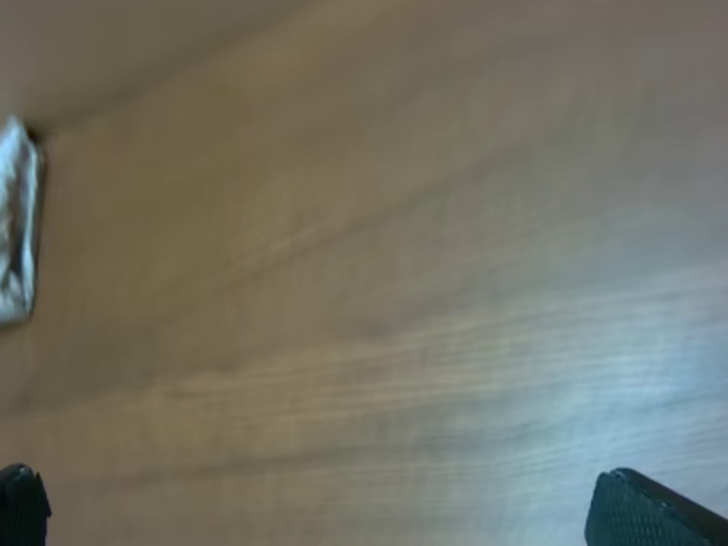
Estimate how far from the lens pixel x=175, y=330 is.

52 cm

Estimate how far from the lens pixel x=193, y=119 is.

62 cm

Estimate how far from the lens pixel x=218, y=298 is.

51 cm

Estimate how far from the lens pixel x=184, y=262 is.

55 cm

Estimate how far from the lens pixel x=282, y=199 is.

52 cm

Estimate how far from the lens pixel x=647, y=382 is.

34 cm

